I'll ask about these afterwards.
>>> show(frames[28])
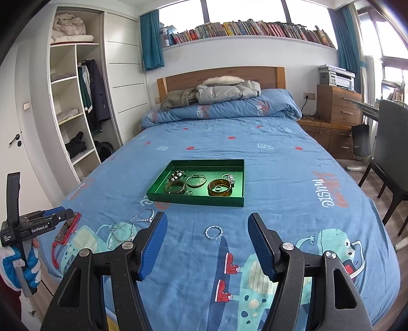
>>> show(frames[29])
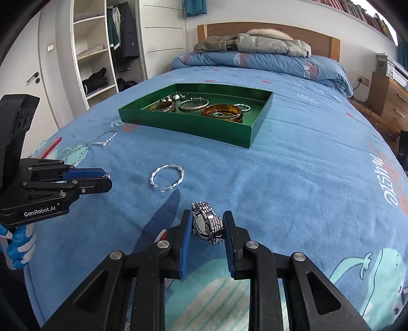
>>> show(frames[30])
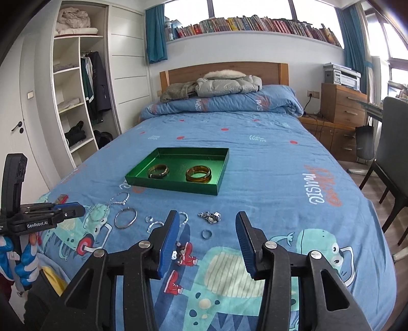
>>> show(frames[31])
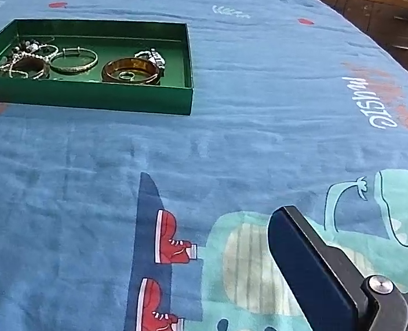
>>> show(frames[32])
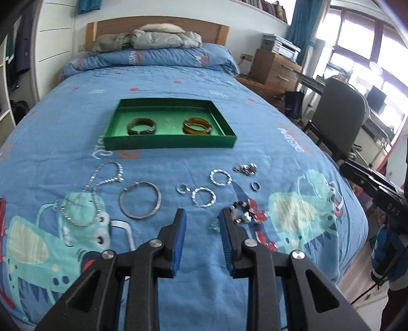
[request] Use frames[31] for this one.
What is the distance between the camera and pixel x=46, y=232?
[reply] 0.26 meters
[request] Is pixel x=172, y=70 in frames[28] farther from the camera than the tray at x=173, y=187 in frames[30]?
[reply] yep
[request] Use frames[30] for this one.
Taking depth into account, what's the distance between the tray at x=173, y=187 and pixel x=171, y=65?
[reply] 1.92 meters
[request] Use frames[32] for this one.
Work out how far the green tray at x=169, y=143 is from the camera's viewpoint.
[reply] 0.33 meters
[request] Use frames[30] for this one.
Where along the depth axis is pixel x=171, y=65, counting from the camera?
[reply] 1.63 meters
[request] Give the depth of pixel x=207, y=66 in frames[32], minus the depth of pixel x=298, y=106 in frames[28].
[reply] -0.40 meters
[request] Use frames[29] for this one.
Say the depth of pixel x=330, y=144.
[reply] 0.22 meters
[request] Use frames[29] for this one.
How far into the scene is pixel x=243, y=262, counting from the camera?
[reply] 0.07 meters
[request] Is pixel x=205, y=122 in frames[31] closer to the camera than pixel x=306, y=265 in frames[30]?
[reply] nope
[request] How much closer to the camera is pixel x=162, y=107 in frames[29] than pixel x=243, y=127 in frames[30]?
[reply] 0.54 meters
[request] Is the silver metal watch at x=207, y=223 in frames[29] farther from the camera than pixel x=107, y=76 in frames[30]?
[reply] nope
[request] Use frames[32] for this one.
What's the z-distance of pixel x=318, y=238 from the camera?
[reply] 0.25 meters
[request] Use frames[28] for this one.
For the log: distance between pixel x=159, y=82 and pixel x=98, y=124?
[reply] 0.93 meters
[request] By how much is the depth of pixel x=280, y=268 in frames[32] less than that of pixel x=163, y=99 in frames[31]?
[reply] 0.33 meters
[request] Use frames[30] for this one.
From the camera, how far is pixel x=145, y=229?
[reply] 0.32 meters
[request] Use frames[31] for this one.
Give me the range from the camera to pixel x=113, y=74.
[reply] 0.45 meters
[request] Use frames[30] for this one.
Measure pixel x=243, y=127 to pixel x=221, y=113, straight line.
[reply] 0.44 meters
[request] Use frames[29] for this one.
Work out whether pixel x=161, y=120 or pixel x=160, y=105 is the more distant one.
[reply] pixel x=160, y=105
